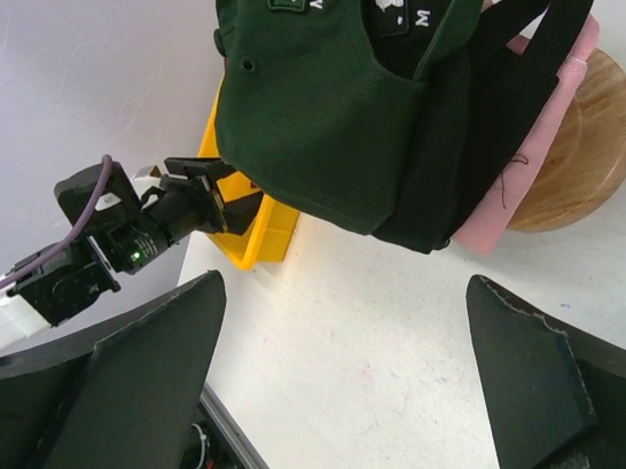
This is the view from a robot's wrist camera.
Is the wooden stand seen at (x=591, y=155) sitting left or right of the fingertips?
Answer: right
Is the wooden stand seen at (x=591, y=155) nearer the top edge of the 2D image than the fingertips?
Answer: yes
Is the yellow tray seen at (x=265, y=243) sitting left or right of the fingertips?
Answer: left
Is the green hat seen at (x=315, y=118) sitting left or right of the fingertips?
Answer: left
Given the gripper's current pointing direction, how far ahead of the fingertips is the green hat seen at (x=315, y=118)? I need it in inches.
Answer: 2.9
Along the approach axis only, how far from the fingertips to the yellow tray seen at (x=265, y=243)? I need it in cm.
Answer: 27.3
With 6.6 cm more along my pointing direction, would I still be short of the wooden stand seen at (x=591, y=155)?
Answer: yes
